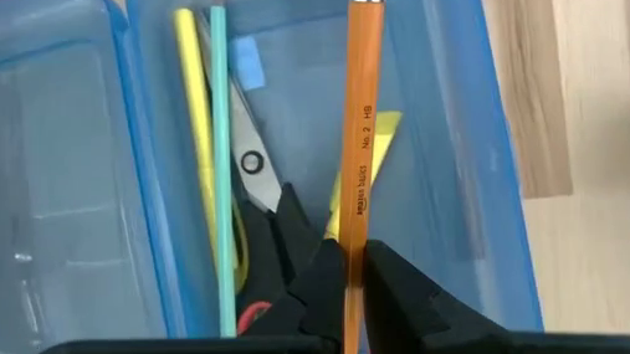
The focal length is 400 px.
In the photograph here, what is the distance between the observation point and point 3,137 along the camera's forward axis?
203mm

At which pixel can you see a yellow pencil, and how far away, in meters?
(196, 111), 0.189 meters

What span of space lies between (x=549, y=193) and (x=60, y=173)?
0.241m

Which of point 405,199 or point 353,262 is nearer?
point 353,262

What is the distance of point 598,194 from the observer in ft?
0.623

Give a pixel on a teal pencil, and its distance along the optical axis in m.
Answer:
(218, 148), 0.183 m

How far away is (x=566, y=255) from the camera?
0.190 m

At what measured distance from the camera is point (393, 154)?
0.194 m

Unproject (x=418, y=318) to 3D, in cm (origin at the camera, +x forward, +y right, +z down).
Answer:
(6.4, 1.6, 2.3)

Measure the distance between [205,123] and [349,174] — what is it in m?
0.115

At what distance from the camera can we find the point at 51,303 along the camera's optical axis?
0.199 metres

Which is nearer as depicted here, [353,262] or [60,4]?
[353,262]

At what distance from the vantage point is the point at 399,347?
65 mm

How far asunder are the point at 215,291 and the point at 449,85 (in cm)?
14.8

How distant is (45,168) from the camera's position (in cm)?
20.1

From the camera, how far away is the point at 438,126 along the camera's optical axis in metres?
0.194

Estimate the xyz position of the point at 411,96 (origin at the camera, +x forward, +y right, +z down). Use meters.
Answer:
(0.195, 0.046, -0.039)

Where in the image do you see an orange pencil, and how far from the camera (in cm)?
[359, 111], 8.7 cm

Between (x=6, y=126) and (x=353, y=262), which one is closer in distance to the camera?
(x=353, y=262)

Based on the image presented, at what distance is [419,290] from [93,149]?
18.5 cm
